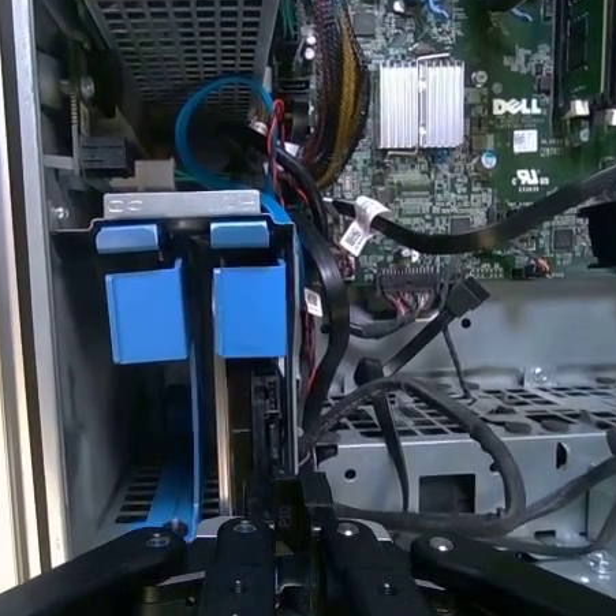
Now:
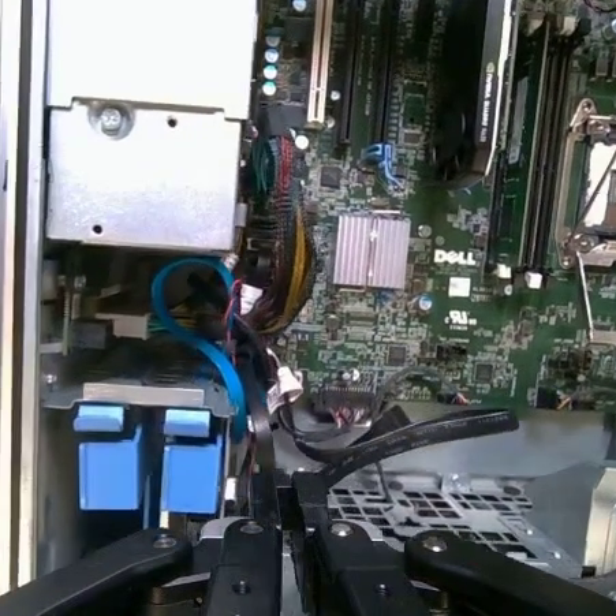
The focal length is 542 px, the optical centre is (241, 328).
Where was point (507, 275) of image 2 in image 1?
[585, 111]
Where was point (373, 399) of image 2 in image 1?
[438, 281]
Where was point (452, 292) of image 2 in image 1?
[518, 148]
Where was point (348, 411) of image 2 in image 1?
[411, 297]
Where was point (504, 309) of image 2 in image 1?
[580, 162]
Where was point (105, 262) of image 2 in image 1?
[117, 82]
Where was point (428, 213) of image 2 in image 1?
[481, 57]
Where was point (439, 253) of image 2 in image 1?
[498, 103]
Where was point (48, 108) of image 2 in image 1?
out of view
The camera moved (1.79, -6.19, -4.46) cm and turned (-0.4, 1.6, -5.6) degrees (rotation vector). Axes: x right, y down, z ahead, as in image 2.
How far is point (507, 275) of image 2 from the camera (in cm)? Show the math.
Match in image 1: (585, 111)
Lens distortion: small
With the camera's turn undone = (585, 111) rotated by (0.4, -1.6, 5.6) degrees = (584, 144)
Disparity in y = 144 − 275 = -131 px
Pixels from centre = 144 − 328 = -184 px
Depth = (focal length × move down − pixels from centre × move ahead) ÷ disparity = (542 × (-6.19) − (-184) × (-4.46)) ÷ (-131) = (-3354.98 − 820.64) ÷ (-131) = -4175.62 ÷ (-131) = 31.9 cm
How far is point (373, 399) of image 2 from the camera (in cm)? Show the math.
Match in image 1: (438, 281)
Lens distortion: small
With the camera's turn undone = (438, 281) rotated by (0.4, -1.6, 5.6) degrees = (425, 296)
Disparity in y = 296 − 399 = -103 px
Pixels from centre = 296 − 328 = -32 px
Depth = (focal length × move down − pixels from centre × move ahead) ÷ disparity = (542 × (-6.19) − (-32) × (-4.46)) ÷ (-103) = (-3354.98 − 142.72) ÷ (-103) = -3497.7 ÷ (-103) = 34.0 cm
